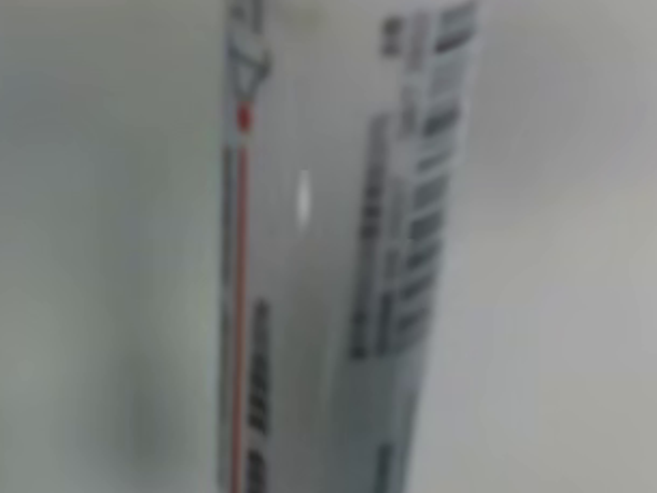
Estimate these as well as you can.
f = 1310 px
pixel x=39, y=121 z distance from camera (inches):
8.4
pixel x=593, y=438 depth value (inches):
8.4
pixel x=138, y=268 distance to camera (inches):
8.6
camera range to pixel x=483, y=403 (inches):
8.4
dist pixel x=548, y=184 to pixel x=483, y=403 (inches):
1.5
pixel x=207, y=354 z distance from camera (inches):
8.7
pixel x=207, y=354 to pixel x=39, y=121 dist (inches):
1.9
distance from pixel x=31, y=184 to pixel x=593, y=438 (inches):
4.0
